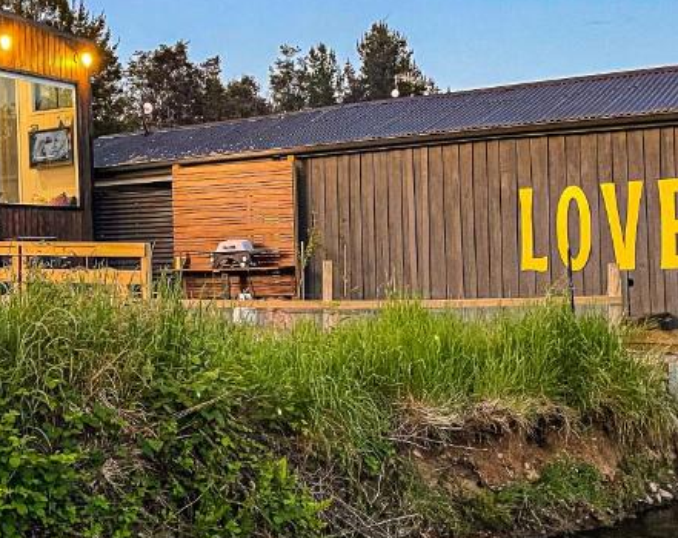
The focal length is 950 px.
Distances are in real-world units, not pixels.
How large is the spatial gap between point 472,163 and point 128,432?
9.57m

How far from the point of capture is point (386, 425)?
680 centimetres

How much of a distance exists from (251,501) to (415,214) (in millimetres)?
9177

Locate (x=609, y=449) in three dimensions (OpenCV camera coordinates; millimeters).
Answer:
(2287, 1549, 8723)

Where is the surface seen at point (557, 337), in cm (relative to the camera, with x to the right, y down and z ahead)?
(183, 58, 856)

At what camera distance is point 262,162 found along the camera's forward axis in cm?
1535

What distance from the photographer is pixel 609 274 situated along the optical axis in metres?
12.2

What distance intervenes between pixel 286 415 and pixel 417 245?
8.29m

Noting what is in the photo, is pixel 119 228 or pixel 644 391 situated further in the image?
pixel 119 228

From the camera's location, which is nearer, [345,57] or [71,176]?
[71,176]

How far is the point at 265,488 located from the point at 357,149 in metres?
9.59

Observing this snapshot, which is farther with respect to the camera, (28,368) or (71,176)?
(71,176)

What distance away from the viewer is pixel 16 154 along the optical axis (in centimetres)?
1405

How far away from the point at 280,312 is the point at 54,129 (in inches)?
280

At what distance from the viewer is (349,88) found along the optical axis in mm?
45319

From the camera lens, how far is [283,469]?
18.7 ft

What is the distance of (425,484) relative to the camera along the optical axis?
7.06 m

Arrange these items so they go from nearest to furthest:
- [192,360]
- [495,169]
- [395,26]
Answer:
[192,360] → [495,169] → [395,26]

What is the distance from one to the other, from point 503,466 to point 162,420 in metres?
3.46

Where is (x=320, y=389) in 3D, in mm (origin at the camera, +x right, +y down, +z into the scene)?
(-138, 799, 6415)

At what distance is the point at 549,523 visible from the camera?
7.91 meters

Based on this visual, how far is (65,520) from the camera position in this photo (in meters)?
4.53

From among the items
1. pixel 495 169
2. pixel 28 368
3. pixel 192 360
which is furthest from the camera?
pixel 495 169
